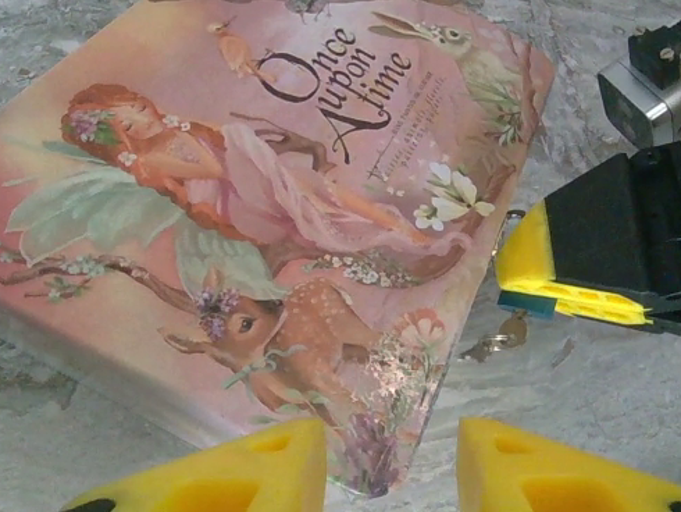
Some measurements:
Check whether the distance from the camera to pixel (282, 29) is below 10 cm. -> No
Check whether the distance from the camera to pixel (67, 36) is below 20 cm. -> No
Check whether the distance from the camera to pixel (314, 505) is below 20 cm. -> Yes
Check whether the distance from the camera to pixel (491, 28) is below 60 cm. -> Yes
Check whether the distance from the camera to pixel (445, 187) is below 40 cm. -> Yes
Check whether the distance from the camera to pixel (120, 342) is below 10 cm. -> No
